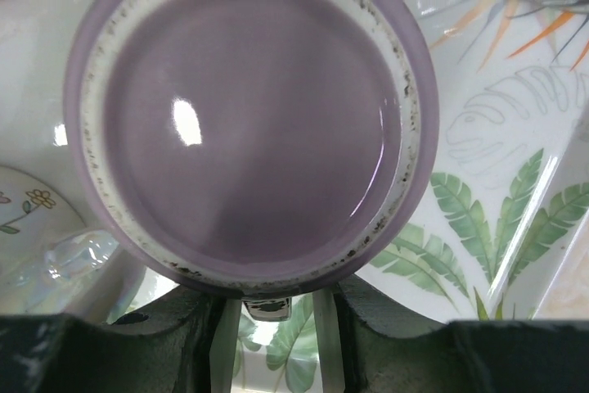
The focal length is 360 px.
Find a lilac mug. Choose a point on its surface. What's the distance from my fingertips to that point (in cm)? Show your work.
Where the fingertips would meet: pixel (277, 247), depth ≈ 14.9 cm
Lilac mug: pixel (251, 106), depth ≈ 7.3 cm
Ahead = object depth - fingertip depth = 7.3 - 14.9 = -7.6 cm
Right of the fingertips ≈ -0.3 cm
Down from the fingertips ≈ -4.0 cm
Distance = √(ahead² + right² + down²) = √((-7.6)² + (-0.3)² + (-4.0)²) = 8.6 cm
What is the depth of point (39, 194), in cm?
15.3
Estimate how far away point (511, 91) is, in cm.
15.5
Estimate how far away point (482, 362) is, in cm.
3.2
